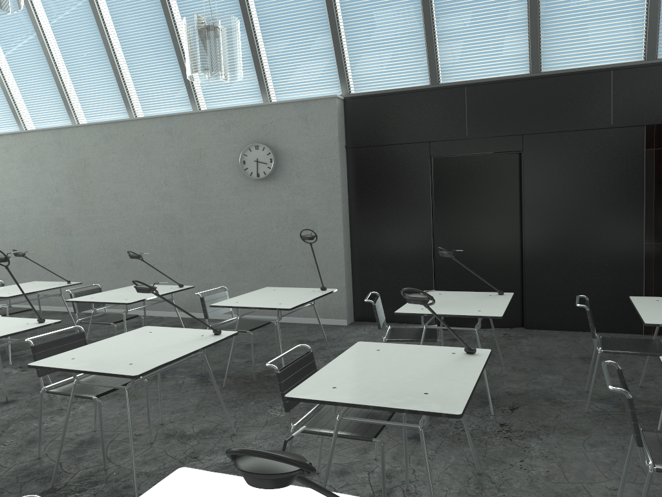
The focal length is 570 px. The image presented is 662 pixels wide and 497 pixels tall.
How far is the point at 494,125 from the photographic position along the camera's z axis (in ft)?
19.0

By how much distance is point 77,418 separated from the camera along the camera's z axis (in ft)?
12.9

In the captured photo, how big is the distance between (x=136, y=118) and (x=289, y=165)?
2224 mm

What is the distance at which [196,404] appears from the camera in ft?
13.5

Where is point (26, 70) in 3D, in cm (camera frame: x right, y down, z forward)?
(-413, -241, 777)

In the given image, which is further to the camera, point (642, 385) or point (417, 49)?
point (417, 49)

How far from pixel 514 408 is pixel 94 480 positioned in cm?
260

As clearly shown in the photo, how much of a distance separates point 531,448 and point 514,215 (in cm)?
313

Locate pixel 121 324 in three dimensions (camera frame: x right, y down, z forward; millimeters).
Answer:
(-2562, 928, 7001)

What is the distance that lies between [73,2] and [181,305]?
13.0 feet

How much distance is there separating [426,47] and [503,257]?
230 cm

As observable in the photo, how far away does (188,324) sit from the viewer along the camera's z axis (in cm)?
684

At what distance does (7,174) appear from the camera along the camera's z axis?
8.15 meters

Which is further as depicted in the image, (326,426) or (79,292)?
(79,292)

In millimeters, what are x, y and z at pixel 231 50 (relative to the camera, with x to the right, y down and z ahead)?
(-635, -1268, 3669)

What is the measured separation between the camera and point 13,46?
25.1ft

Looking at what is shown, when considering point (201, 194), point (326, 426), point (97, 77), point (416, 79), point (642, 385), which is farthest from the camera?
point (97, 77)

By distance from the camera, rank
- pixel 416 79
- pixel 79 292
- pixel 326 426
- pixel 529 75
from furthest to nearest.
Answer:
1. pixel 416 79
2. pixel 529 75
3. pixel 79 292
4. pixel 326 426

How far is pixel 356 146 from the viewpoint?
251 inches

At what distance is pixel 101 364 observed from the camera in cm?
285

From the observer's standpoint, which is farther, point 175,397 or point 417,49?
point 417,49

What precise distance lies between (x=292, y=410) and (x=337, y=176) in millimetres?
3039

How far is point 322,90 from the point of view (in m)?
6.47
